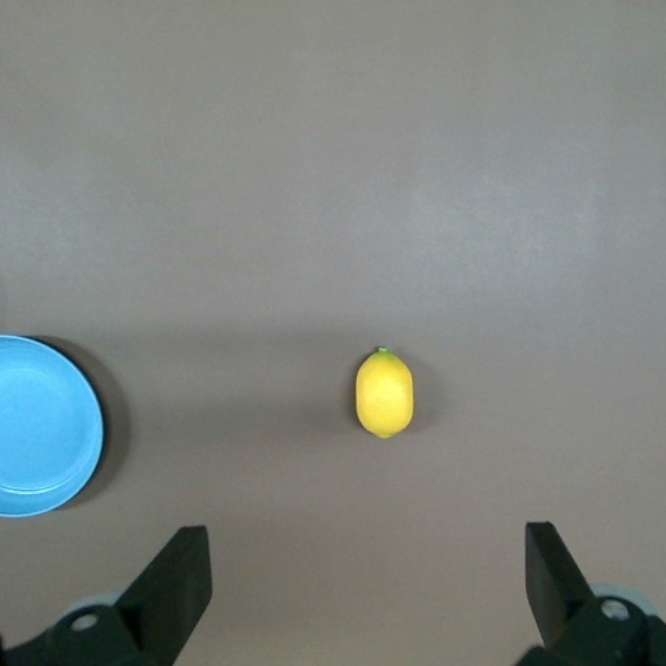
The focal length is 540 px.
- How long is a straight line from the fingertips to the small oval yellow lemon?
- 37.2cm
